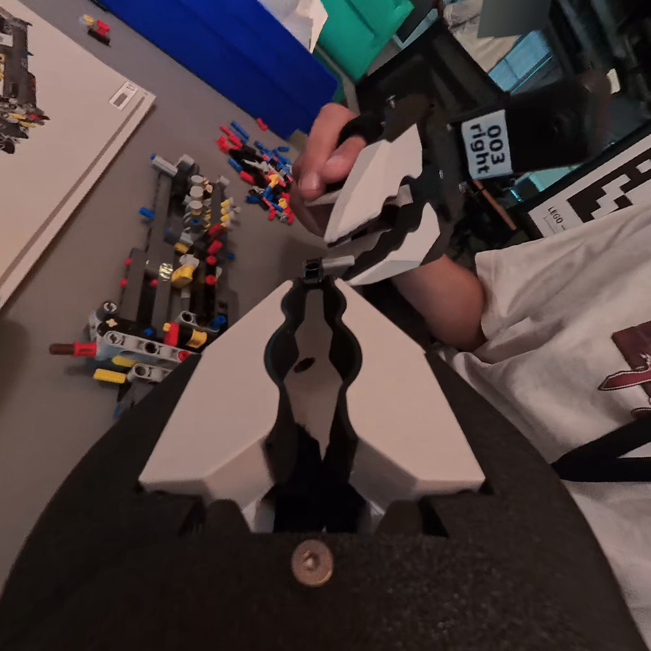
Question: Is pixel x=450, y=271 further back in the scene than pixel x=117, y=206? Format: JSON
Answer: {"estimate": true}

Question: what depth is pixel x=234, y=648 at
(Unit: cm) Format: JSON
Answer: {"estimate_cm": 4.2}

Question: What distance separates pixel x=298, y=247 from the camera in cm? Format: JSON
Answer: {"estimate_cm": 35.3}

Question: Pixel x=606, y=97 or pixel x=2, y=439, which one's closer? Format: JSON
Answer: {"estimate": "pixel x=2, y=439"}

